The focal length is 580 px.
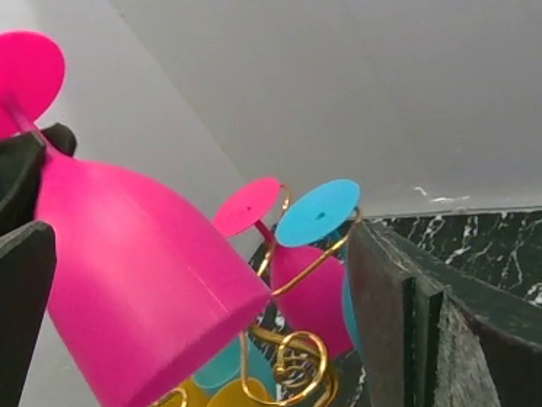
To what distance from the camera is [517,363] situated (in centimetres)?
7.0

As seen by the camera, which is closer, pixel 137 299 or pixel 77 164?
pixel 137 299

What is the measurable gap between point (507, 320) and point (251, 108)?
0.964 meters

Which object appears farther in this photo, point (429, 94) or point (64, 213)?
point (429, 94)

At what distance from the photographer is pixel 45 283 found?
137 mm

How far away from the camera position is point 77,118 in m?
0.942

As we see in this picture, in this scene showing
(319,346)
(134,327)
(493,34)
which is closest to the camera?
(134,327)

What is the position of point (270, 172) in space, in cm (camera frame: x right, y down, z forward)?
(-0.3, -6.2, 114.4)

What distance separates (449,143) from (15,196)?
0.717 metres

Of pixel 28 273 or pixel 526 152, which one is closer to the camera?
pixel 28 273

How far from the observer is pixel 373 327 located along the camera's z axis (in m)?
0.129

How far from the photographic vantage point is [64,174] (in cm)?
24.5

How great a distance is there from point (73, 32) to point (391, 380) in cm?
95.7

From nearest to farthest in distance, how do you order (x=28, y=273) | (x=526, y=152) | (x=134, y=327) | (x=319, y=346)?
(x=28, y=273) → (x=134, y=327) → (x=319, y=346) → (x=526, y=152)

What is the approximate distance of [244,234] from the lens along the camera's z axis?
1.203m

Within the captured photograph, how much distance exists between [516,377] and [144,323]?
0.154 m

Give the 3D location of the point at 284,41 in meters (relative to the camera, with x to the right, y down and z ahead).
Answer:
(0.021, -0.251, 0.880)

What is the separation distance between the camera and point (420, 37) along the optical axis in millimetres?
760

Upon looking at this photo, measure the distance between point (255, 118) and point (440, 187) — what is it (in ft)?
1.121

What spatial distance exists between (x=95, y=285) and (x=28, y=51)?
122mm

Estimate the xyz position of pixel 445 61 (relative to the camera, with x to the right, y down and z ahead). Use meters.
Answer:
(0.231, -0.189, 0.768)

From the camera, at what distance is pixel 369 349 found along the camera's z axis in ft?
0.432

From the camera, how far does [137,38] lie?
102.9cm
